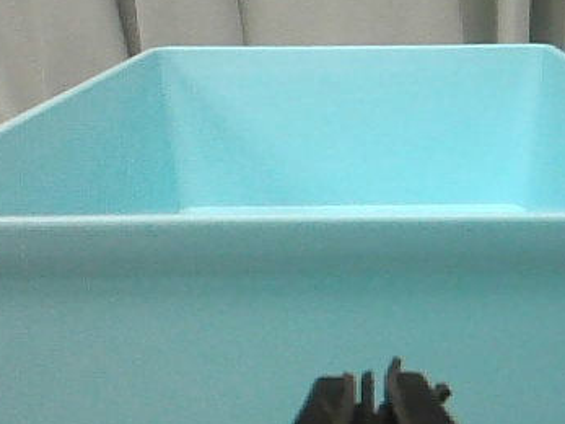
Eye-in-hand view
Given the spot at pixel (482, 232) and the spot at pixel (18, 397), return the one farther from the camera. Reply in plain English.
Between the spot at pixel (482, 232) and the spot at pixel (18, 397), the one lying at greater depth is the spot at pixel (18, 397).

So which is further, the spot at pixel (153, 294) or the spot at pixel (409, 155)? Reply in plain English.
Between the spot at pixel (153, 294) and the spot at pixel (409, 155), the more distant from the lens is the spot at pixel (409, 155).

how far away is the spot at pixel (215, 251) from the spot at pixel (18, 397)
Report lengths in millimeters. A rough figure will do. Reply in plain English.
The spot at pixel (18, 397) and the spot at pixel (215, 251) sit about 69mm from each other.

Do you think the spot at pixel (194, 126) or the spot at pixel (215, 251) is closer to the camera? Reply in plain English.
The nearer to the camera, of the spot at pixel (194, 126) and the spot at pixel (215, 251), is the spot at pixel (215, 251).

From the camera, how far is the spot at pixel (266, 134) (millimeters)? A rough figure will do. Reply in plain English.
Seen from the camera, the spot at pixel (266, 134) lies at a depth of 503mm.

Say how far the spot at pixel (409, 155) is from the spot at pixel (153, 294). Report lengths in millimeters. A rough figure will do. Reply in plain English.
In the real scene, the spot at pixel (409, 155) and the spot at pixel (153, 294) are separated by 320mm, point to point.

